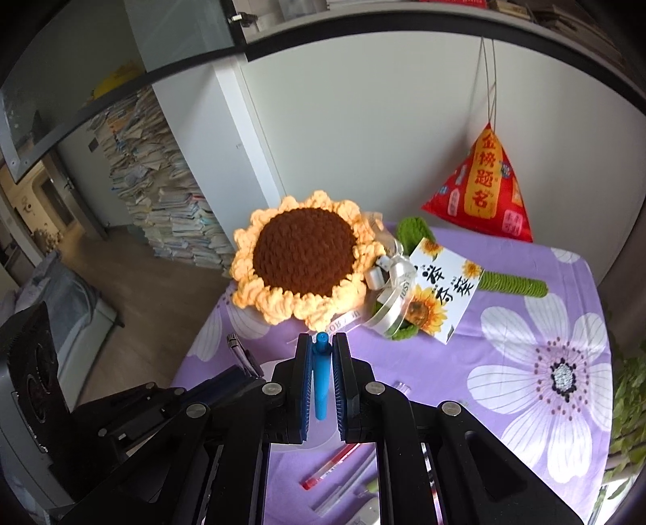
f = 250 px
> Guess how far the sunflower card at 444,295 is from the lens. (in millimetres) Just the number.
248
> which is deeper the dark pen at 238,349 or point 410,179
point 410,179
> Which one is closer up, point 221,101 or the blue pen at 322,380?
blue pen at 322,380
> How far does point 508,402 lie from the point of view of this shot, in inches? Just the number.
6.9
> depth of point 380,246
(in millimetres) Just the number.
275
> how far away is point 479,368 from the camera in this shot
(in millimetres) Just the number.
211
